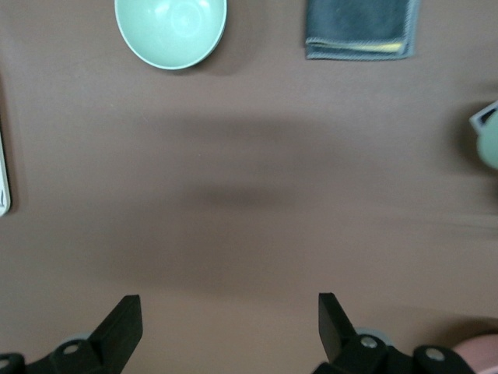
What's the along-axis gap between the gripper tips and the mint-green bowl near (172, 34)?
25.8 centimeters

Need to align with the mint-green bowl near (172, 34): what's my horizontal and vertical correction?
left: 9.0 centimeters, then up: 23.3 centimeters

